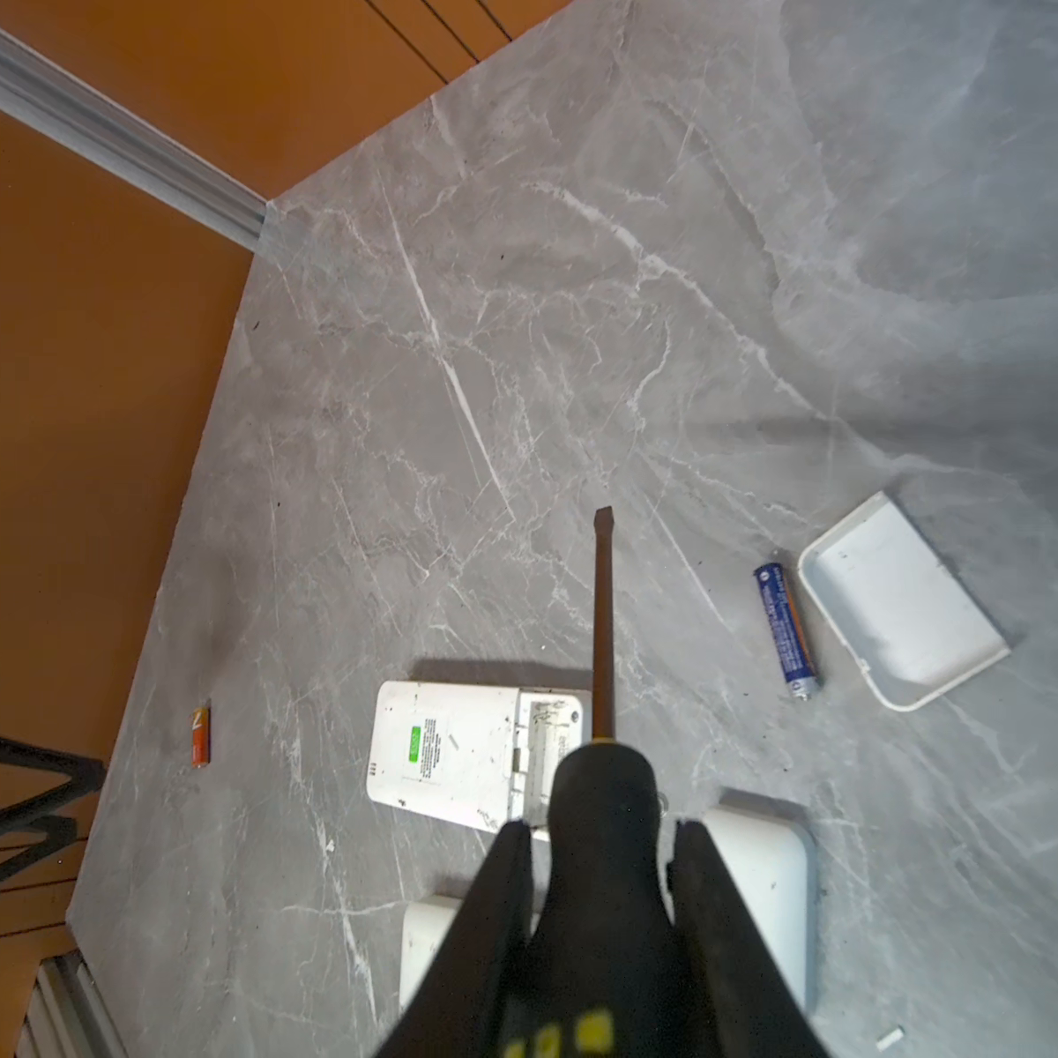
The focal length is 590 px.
- the white cover est. width: 3.9 centimetres
- the white cover at pixel (901, 599) to the black-and-yellow screwdriver at pixel (603, 623) straight line: 10.3 centimetres
- farther from lens, the dark battery or the black-and-yellow screwdriver: the dark battery
